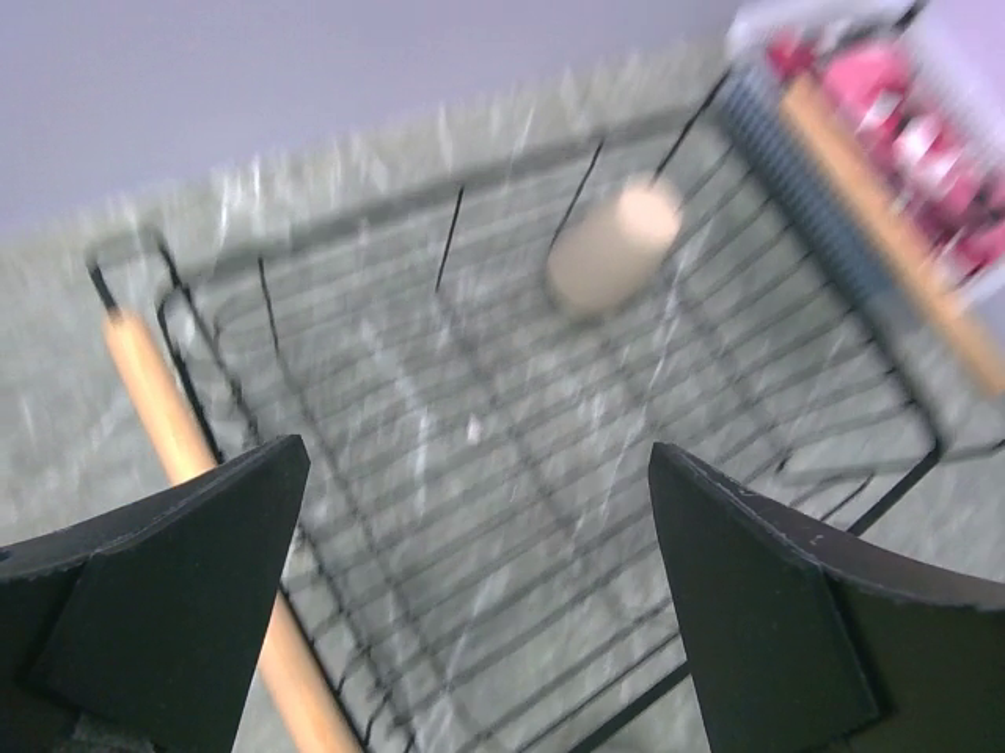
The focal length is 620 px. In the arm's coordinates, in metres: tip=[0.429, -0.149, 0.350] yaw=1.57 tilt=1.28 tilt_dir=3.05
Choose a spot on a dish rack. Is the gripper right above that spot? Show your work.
Dish rack: at (476, 589)
Where the gripper would land: (372, 567)
Error right in the picture ≈ 0.079 m
Error up in the picture ≈ -0.013 m
Picture right, in the arm's axes = (cos(yaw), sin(yaw)) = (cos(1.57), sin(1.57)) = (0.001, 1.000)
Picture up, in the arm's axes = (-sin(yaw), cos(yaw)) = (-1.000, 0.001)
Move = error right · picture right + error up · picture up = 0.079 · (0.001, 1.000) + (-0.013) · (-1.000, 0.001) = (0.013, 0.079) m
New position = tip + move = (0.429, -0.149) + (0.013, 0.079) = (0.442, -0.070) m
Length of the move = √(0.013² + 0.079²) = 0.080 m
Lined up (within 0.02 m)? 0.080 ≥ 0.02, so no
